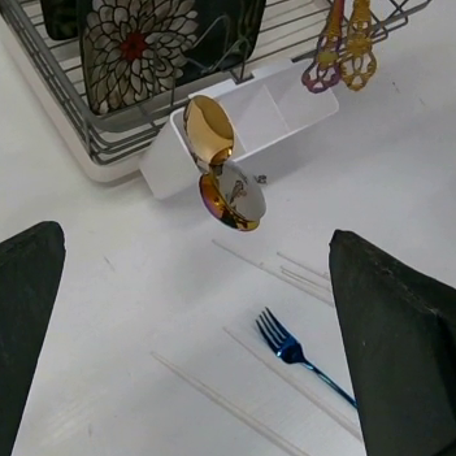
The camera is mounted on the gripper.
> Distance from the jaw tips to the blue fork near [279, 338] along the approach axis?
~10.1 centimetres
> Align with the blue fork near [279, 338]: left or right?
Right
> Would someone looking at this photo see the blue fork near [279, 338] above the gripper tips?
No
